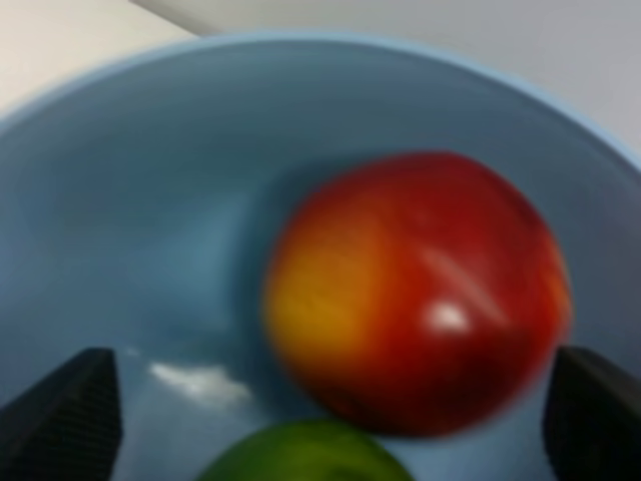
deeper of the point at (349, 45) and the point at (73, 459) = point at (349, 45)
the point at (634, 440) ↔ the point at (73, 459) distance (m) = 0.088
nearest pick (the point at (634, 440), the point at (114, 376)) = point at (634, 440)
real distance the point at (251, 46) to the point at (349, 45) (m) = 0.027
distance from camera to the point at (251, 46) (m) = 0.166
